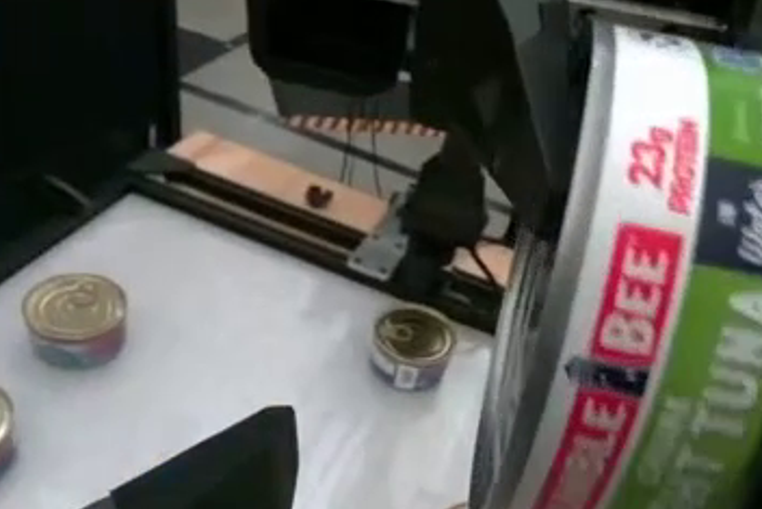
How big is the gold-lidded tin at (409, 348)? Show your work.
Actual size ~ 8.1 cm
Opposite edges: (371, 348), (453, 348)
Apparent size = 453 - 371 = 82 px
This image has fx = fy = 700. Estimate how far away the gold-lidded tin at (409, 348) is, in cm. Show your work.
Distance = focal length * actual size / apparent size = 700 * 8.1 / 82 = 69.1 cm
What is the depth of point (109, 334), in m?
0.625
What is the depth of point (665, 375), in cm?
8.7
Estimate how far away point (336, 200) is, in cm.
91.3
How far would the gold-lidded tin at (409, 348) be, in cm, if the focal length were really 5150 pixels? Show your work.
Distance = focal length * actual size / apparent size = 5150 * 8.1 / 82 = 508.7 cm
